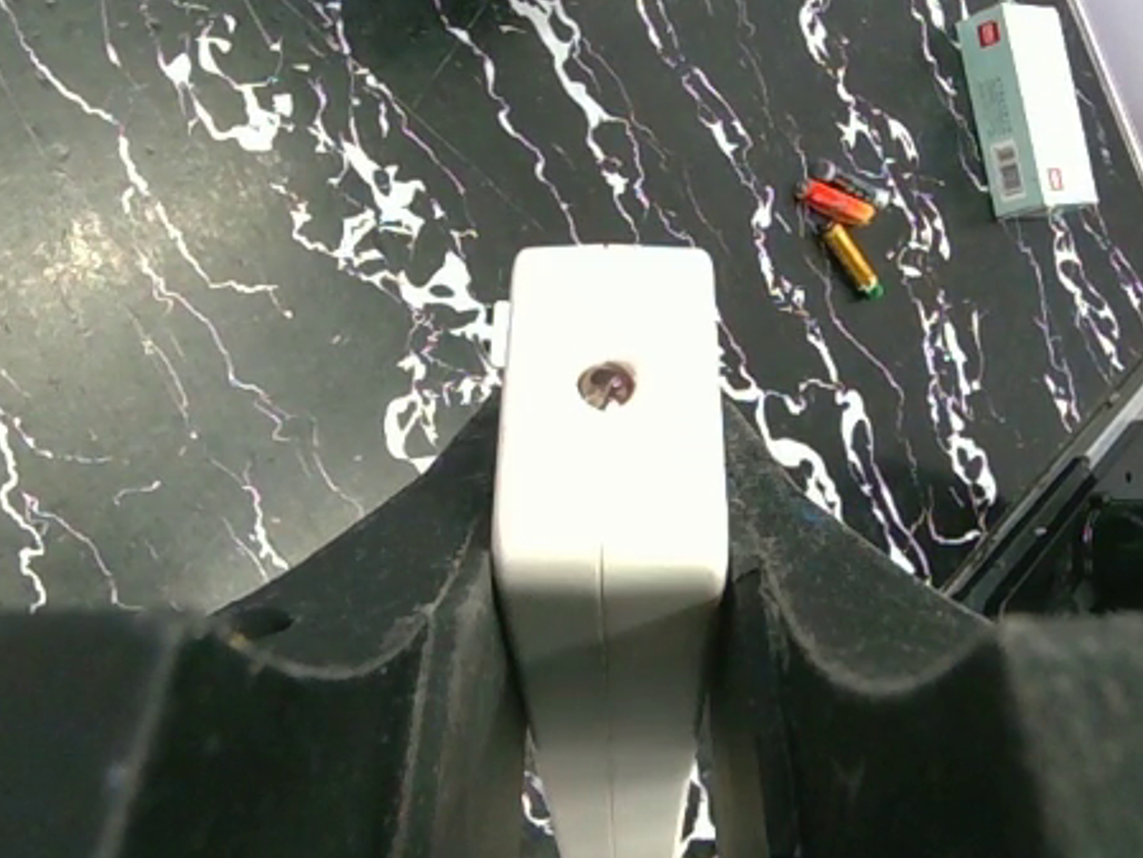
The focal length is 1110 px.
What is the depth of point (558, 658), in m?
0.101
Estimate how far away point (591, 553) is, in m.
0.090
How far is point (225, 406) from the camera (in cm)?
33.4
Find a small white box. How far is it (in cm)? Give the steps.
Pixel: (1024, 103)
Edge pixels: (1003, 3), (1048, 209)
Size in pixels = √((1048 − 1003)² + (209 − 3)²) = 211 px
Real size ≈ 11.4 cm
Depth = focal length × real size ÷ size in pixels = 1110 × 11.4 ÷ 211 = 60.0 cm
